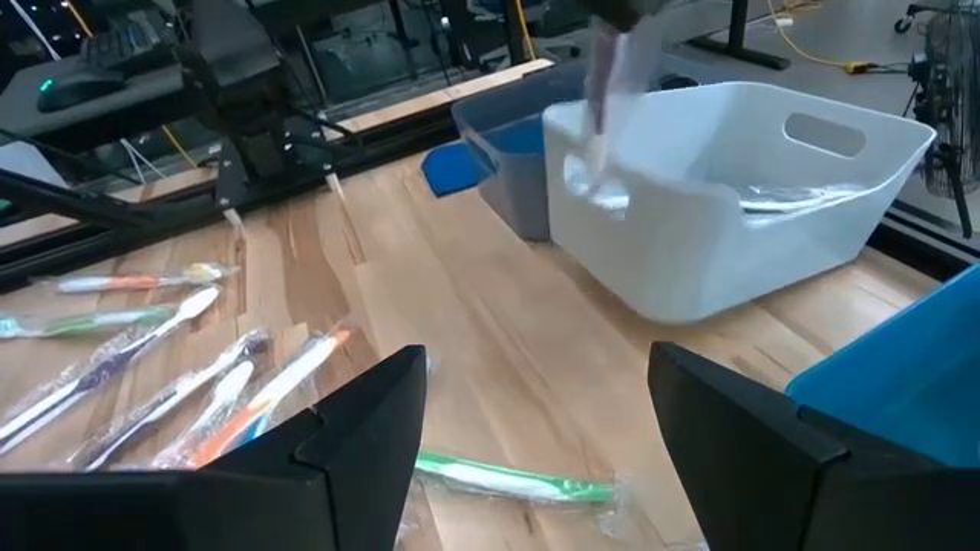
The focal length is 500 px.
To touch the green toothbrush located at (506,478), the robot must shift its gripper 0.3 inches to the left, 4.6 inches down and 3.6 inches forward.
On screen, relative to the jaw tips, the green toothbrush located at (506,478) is lower.
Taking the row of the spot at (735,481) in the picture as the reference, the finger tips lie above it.
